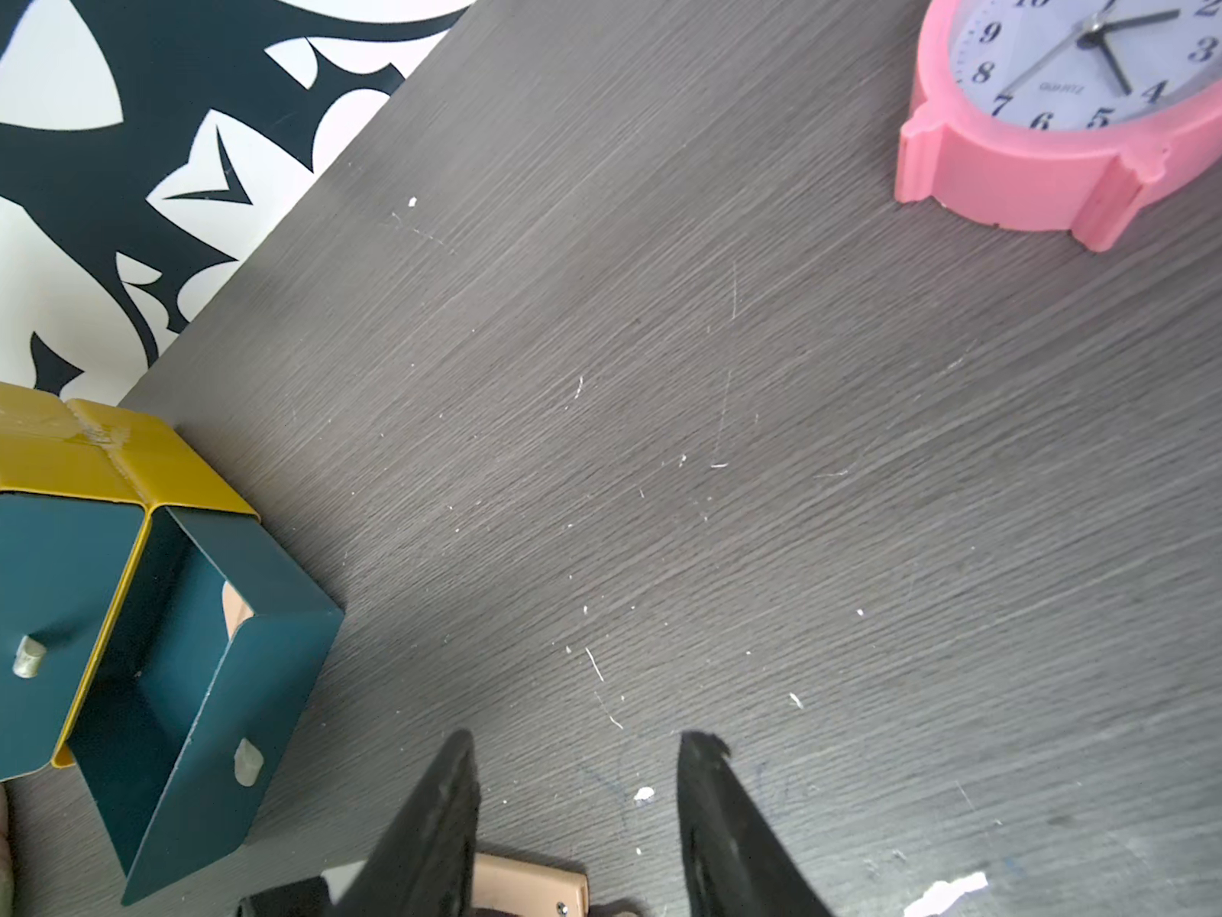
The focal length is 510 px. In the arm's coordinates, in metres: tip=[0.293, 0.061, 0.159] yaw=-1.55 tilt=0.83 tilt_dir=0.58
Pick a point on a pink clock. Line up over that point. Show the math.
Pink clock: at (1076, 103)
Spot straight below the gripper: (771, 657)
Error right in the picture: about 0.115 m
Error up in the picture: about 0.171 m
Picture right, in the arm's axes = (cos(yaw), sin(yaw)) = (cos(-1.55), sin(-1.55)) = (0.021, -1.000)
Picture up, in the arm's axes = (-sin(yaw), cos(yaw)) = (1.000, 0.021)
Move = error right * picture right + error up * picture up = 0.115 * (0.021, -1.000) + 0.171 * (1.000, 0.021) = (0.173, -0.111) m
Goal = tip + move = (0.293, 0.061) + (0.173, -0.111) = (0.466, -0.050) m
Distance to move = sqrt(0.173^2 + (-0.111)^2) = 0.206 m
Lined up before the move (within 0.02 m)? 0.206 >= 0.02, so no
